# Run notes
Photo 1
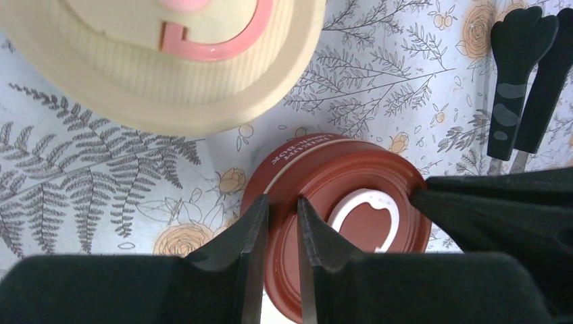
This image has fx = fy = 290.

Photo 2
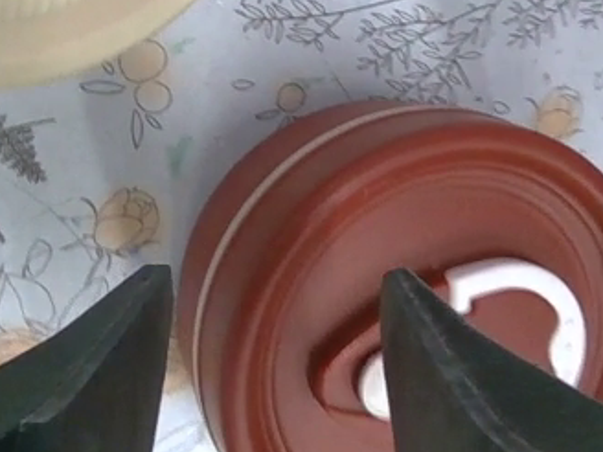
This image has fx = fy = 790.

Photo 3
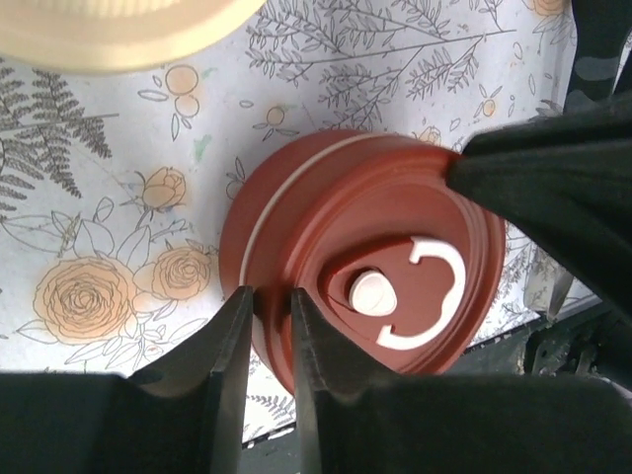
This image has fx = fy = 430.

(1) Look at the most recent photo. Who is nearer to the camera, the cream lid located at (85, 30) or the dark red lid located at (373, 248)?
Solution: cream lid
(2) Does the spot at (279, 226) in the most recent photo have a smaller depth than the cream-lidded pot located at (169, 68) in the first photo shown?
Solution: nope
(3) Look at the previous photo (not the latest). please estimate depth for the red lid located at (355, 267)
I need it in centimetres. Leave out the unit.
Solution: 17
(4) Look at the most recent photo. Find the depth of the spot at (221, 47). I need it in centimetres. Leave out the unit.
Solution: 17
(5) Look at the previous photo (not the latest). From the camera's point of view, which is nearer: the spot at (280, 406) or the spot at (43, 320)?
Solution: spot at (280, 406)
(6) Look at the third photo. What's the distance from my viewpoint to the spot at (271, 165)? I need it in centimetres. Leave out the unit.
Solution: 18
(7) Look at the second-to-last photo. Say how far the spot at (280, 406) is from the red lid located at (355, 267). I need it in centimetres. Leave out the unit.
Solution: 3
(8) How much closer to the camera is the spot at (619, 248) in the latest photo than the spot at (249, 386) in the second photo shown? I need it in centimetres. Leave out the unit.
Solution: 4
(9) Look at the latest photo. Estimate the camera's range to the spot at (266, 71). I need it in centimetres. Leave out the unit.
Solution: 18
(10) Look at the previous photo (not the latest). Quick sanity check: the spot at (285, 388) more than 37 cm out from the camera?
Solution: nope
